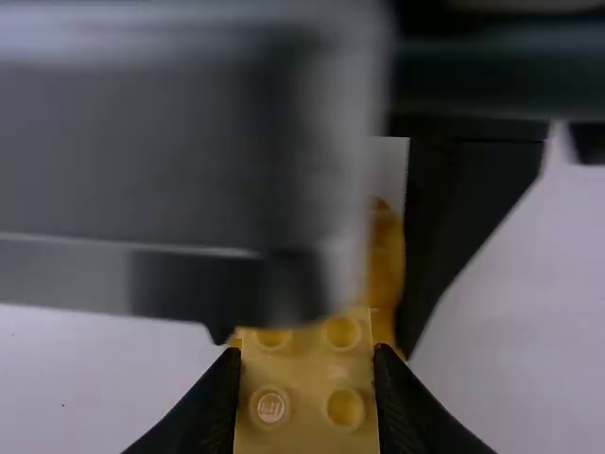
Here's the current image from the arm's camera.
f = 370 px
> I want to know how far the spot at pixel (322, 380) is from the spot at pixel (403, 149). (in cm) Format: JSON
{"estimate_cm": 11.5}
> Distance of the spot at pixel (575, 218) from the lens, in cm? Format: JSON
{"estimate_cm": 15.0}
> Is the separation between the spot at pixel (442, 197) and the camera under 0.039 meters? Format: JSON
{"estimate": false}
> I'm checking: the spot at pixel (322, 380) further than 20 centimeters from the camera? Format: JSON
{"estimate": false}
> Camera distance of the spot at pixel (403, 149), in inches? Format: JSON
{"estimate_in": 6.6}
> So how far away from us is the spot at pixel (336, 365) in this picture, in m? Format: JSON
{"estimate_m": 0.088}
